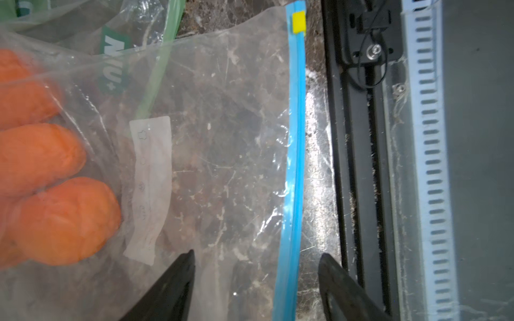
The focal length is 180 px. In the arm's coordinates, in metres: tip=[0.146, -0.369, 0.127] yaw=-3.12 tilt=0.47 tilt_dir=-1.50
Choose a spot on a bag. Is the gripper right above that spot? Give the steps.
Bag: at (184, 115)
Going straight down, the gripper lands at: (257, 205)
Error right in the image ~ -0.085 m
Error up in the image ~ 0.100 m
Image right, in the arm's axes = (cos(yaw), sin(yaw)) = (cos(-3.12), sin(-3.12)) = (-1.000, -0.022)
Image up, in the arm's axes = (-sin(yaw), cos(yaw)) = (0.022, -1.000)
Move = error right * image right + error up * image up = -0.085 * (-1.000, -0.022) + 0.100 * (0.022, -1.000) = (0.087, -0.098) m
Target = tip + move = (0.146, -0.369) + (0.087, -0.098) = (0.233, -0.467) m
Length of the move = sqrt(0.087**2 + (-0.098)**2) = 0.131 m
Lined up (within 0.02 m)? 0.131 >= 0.02, so no
